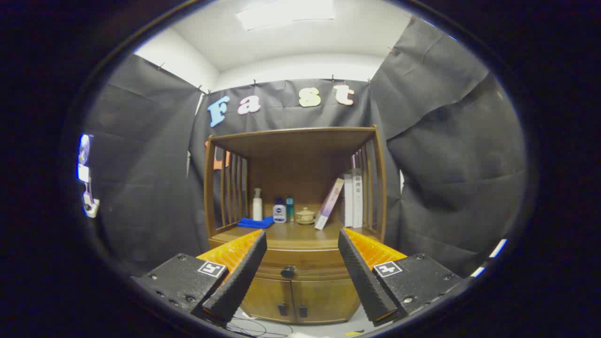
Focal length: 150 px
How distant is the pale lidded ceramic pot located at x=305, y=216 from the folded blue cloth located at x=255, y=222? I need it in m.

Somewhere around 0.225 m.

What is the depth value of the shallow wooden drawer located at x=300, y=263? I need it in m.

It's about 0.349 m away.

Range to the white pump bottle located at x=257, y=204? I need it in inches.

About 26.4 in from the camera.

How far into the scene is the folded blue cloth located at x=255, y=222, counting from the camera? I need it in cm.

The folded blue cloth located at x=255, y=222 sits about 59.0 cm away.

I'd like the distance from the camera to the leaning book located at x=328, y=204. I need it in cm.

Around 56.8 cm.

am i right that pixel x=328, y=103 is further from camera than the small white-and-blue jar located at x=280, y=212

Yes

